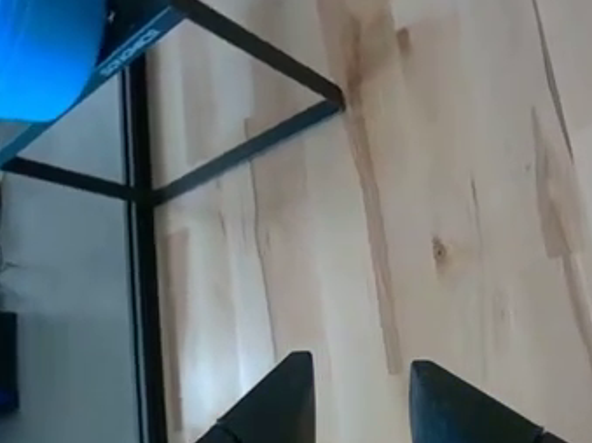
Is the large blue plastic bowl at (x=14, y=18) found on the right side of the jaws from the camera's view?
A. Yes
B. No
B

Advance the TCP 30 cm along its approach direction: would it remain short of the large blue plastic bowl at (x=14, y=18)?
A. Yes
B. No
B

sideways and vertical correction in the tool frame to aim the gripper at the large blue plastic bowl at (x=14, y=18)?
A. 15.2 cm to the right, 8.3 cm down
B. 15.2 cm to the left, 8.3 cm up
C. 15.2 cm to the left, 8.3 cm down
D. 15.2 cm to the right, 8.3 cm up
B

